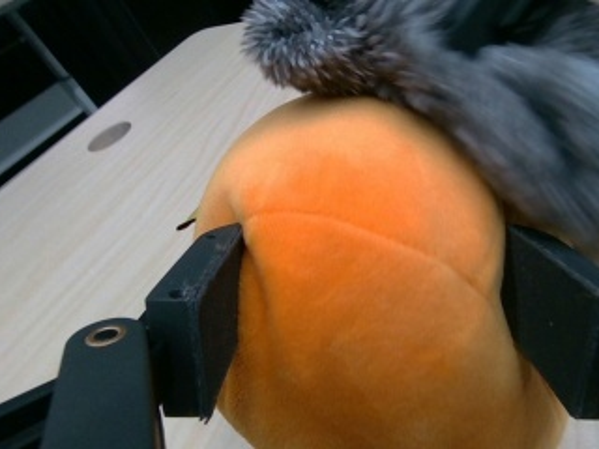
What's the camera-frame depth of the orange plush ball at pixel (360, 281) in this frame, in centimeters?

7.7cm.

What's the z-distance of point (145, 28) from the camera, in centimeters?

147.1cm.

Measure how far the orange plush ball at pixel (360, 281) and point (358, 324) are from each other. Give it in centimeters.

0.8cm.

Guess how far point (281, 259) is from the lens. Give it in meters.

0.081m.

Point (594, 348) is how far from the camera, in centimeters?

6.3cm.

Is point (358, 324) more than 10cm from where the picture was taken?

No.

